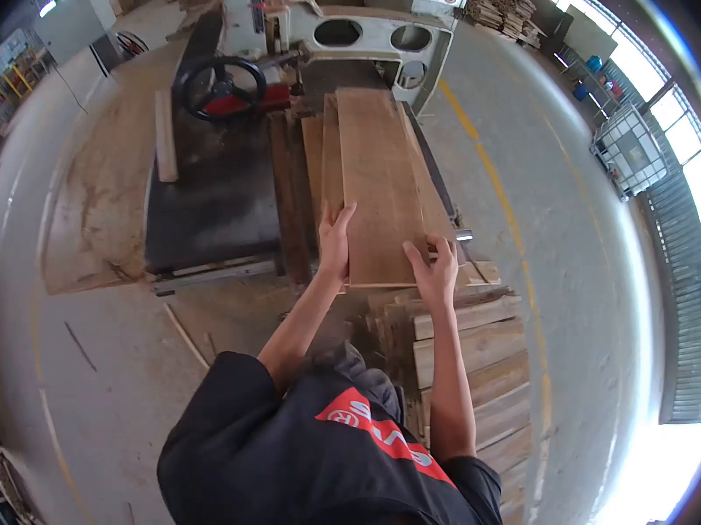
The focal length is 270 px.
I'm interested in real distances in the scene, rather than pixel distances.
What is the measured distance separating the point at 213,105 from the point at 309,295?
777 mm

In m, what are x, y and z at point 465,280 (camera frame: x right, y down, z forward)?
(0.703, 0.100, 1.539)

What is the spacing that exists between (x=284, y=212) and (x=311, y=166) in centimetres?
15.2

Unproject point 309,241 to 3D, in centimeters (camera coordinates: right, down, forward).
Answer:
(-9.5, -5.0, 62.9)

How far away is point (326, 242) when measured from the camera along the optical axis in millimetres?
457

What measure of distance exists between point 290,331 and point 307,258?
0.25 metres

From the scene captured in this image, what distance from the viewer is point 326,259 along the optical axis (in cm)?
44.4

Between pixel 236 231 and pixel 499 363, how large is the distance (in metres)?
1.04

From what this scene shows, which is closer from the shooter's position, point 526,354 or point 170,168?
point 170,168

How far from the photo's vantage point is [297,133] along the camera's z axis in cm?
71.0

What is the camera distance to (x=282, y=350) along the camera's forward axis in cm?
39.9

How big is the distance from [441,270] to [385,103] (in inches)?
17.54

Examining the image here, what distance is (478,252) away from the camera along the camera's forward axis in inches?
64.10

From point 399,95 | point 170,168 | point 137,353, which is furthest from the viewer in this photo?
point 137,353

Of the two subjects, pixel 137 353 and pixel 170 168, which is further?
pixel 137 353

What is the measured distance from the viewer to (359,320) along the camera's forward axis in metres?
1.42

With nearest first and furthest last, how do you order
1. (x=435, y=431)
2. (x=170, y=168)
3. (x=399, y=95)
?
(x=435, y=431) < (x=170, y=168) < (x=399, y=95)

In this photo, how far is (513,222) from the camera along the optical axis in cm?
176.5

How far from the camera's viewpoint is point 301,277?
617 mm

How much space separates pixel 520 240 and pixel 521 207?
30.7cm

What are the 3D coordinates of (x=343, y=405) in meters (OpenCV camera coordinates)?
(-0.006, 0.168, 0.286)

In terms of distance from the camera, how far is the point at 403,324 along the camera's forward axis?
0.95 metres
